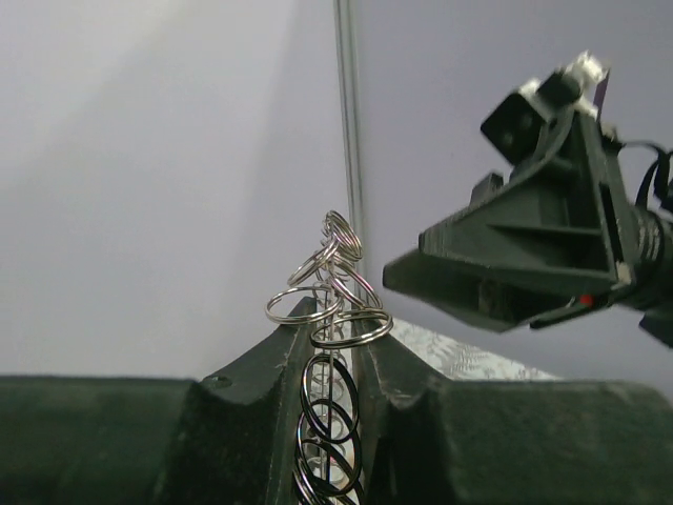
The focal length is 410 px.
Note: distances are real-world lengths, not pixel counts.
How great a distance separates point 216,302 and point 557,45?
727 millimetres

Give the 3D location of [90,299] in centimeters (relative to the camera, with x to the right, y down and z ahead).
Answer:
(-38.5, 6.4, 62.8)

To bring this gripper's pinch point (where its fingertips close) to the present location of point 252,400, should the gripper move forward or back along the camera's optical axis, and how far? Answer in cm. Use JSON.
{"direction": "back", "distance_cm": 10.7}

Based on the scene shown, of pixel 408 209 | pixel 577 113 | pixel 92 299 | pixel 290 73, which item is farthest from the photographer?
pixel 408 209

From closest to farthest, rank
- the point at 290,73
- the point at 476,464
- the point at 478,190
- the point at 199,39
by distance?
the point at 476,464
the point at 478,190
the point at 199,39
the point at 290,73

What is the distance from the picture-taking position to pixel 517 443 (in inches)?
1.25

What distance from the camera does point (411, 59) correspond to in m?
0.796

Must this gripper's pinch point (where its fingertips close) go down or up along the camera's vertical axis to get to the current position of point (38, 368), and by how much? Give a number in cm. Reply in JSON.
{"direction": "down", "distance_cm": 14.4}

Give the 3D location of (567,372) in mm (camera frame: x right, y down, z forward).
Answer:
(430, 216, 762)

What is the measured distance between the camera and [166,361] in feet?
2.425

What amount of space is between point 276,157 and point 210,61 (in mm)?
208

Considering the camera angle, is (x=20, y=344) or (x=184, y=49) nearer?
(x=20, y=344)

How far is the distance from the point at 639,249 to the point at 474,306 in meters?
0.085

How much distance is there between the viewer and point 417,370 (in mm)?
85

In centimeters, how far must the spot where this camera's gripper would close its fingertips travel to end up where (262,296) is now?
73.9

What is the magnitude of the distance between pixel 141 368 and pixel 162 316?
0.320 ft

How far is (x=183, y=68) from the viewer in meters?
0.660

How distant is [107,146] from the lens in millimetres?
604

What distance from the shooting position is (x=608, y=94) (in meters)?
0.597

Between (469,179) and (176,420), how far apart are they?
821 millimetres

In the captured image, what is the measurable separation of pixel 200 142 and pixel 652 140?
2.300ft

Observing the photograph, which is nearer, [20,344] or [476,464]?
[476,464]

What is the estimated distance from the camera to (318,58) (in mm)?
848

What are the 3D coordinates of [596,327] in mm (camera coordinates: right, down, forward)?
(450, 121, 706)

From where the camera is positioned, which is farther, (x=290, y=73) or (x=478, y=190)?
(x=290, y=73)

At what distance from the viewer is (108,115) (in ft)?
1.957

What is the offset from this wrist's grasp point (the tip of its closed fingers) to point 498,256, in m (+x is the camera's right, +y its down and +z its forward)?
(0.070, -0.019, 0.021)
